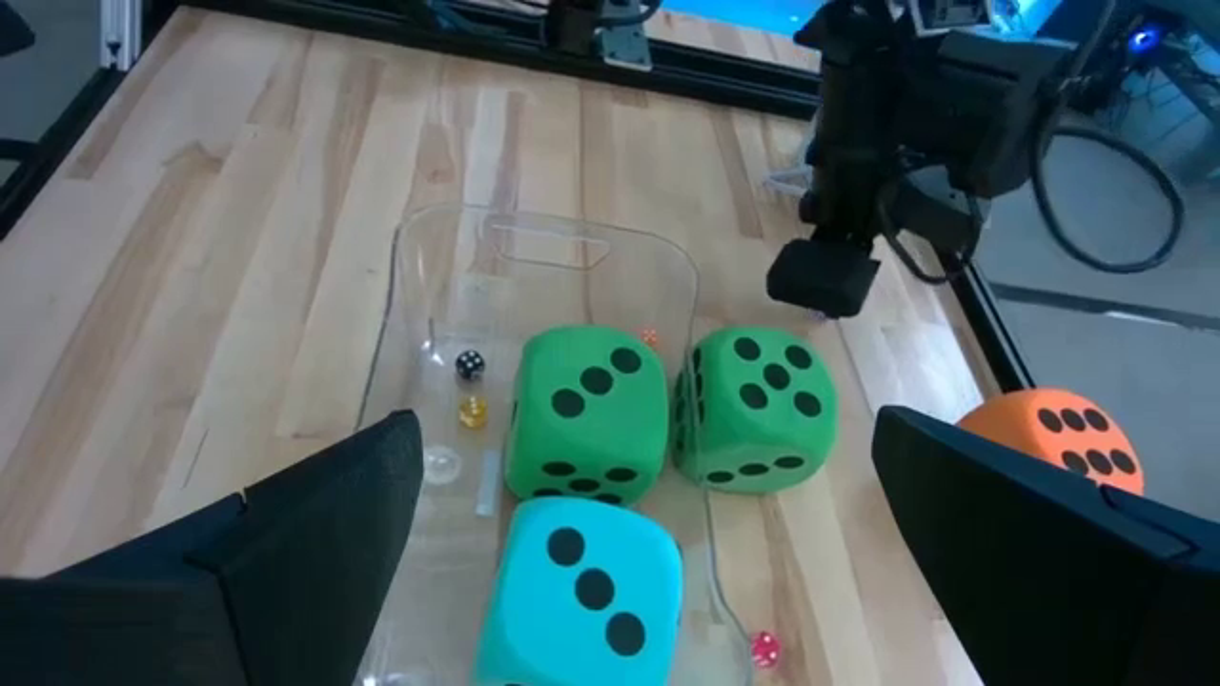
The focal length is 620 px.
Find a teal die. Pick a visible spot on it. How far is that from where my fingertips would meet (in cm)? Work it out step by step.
Where the fingertips would meet: pixel (666, 449), depth ≈ 10.9 cm
Teal die: pixel (586, 599), depth ≈ 25.8 cm
Ahead = object depth − fingertip depth = 25.8 − 10.9 = 14.9 cm
Right of the fingertips ≈ -1.9 cm
Down from the fingertips ≈ 8.8 cm
Straight-line distance = √(ahead² + right² + down²) = √(14.9² + (-1.9)² + 8.8²) = 17.4 cm
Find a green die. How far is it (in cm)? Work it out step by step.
Position in the image: (591, 412)
Edge pixels: (515, 409), (665, 418)
Apparent size = √((665 − 515)² + (418 − 409)²) = 150 px
Actual size ≈ 7.7 cm
Depth = focal length × actual size / apparent size = 620 × 7.7 / 150 = 31.8 cm
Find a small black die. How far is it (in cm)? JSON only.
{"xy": [471, 364], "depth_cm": 39.2}
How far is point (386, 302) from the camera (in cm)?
42.3
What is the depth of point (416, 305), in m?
0.427
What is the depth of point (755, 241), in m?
0.550
